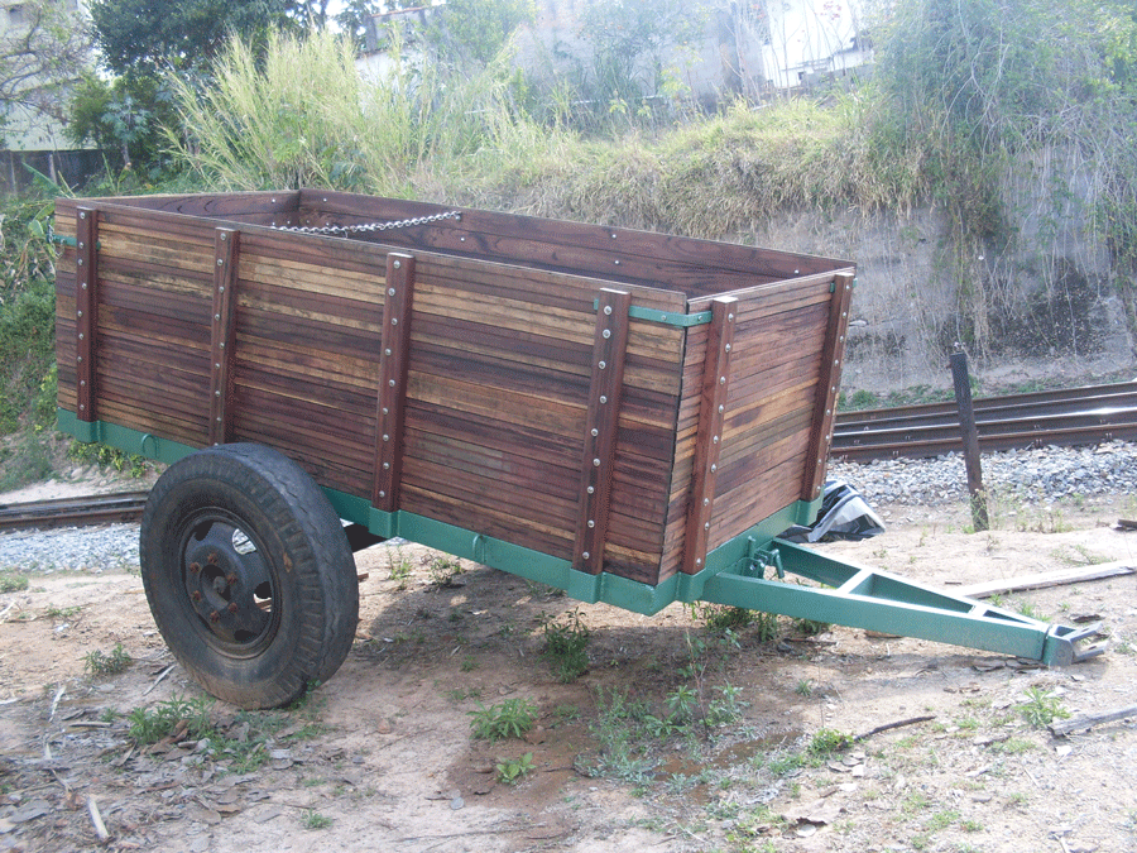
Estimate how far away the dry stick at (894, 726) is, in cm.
348.4
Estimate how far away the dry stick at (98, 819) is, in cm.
333.8
